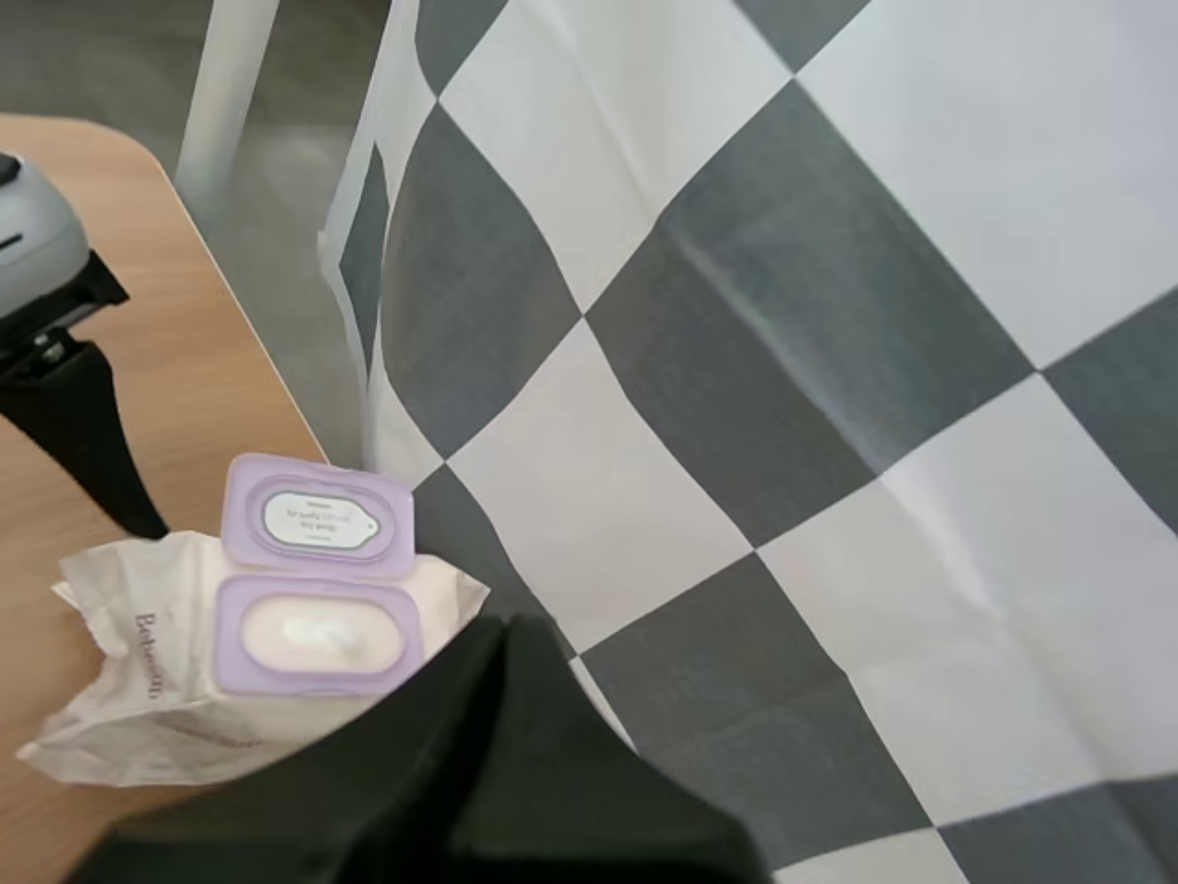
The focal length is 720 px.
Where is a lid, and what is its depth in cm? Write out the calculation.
Pixel: (297, 514)
Endpoints: (225, 505), (413, 530)
Size in pixels = √((413 − 225)² + (530 − 505)²) = 190 px
Actual size ≈ 10.8 cm
Depth = focal length × actual size ÷ size in pixels = 720 × 10.8 ÷ 190 = 40.9 cm
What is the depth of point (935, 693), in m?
0.319
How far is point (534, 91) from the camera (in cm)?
36.1
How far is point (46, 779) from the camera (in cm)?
34.6
